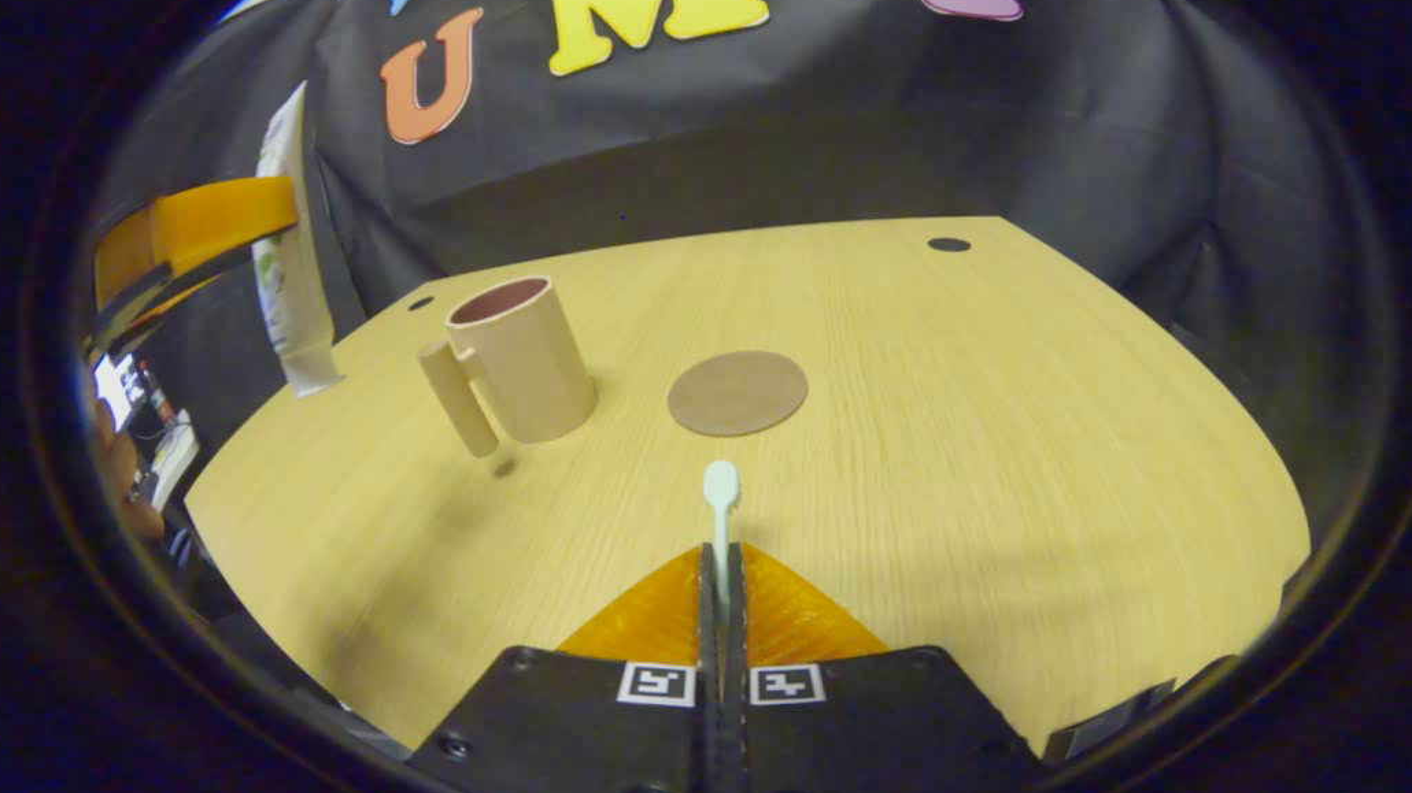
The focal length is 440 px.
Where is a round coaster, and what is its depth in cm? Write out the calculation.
Pixel: (740, 391)
Edge pixels: (667, 399), (807, 388)
Apparent size = √((807 - 667)² + (399 - 388)²) = 140 px
True size ≈ 9.8 cm
Distance from the camera = focal length × true size / apparent size = 440 × 9.8 / 140 = 30.8 cm
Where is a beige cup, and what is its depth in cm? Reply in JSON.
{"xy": [509, 352], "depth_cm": 24.8}
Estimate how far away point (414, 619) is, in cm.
14.6
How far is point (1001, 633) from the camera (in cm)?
11.6
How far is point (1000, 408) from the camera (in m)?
0.24
